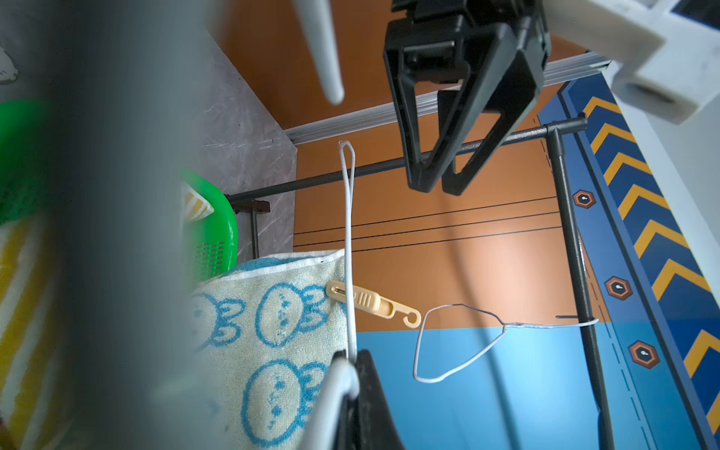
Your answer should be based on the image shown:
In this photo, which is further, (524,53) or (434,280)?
(434,280)

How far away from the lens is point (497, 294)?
23.77 inches

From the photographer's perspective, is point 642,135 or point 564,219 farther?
point 642,135

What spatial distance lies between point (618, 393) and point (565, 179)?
0.45m

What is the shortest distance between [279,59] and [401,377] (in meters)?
0.80

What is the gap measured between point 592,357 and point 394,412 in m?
0.42

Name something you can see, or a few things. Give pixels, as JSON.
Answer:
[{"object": "white wire hanger", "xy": [347, 233]}]

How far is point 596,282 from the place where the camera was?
557 mm

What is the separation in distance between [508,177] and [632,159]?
0.27m

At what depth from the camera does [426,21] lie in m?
0.13

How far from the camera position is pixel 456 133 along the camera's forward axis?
136mm

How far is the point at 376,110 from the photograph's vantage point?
32.30 inches

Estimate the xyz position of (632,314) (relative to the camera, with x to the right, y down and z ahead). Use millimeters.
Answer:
(584, 185, 524)

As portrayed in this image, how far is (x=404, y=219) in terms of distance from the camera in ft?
2.37

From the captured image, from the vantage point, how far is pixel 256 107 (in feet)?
2.25

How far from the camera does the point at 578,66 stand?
2.259 ft

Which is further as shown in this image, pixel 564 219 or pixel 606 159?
pixel 606 159

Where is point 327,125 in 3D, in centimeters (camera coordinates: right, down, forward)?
(-8.6, -30.1, 86.6)
